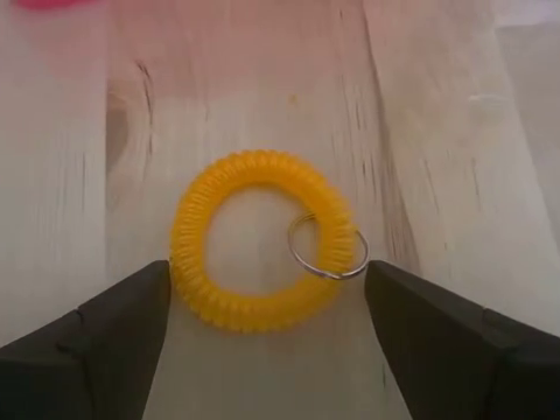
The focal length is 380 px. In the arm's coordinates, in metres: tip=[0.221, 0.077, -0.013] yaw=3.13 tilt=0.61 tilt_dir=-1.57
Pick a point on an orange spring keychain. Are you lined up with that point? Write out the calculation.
Orange spring keychain: pixel (240, 313)
Where the gripper would land, going straight down: (271, 278)
Error right in the picture: about -0.009 m
Error up in the picture: about -0.009 m
Picture right, in the arm's axes = (cos(yaw), sin(yaw)) = (cos(3.13), sin(3.13)) = (-1.000, 0.012)
Picture up, in the arm's axes = (-sin(yaw), cos(yaw)) = (-0.012, -1.000)
Move = error right * picture right + error up * picture up = -0.009 * (-1.000, 0.012) + (-0.009) * (-0.012, -1.000) = (0.009, 0.009) m
Target = tip + move = (0.221, 0.077) + (0.009, 0.009) = (0.230, 0.086) m
Distance to move = sqrt(0.009^2 + 0.009^2) = 0.013 m
Lined up (within 0.02 m)? 0.013 < 0.02, so yes
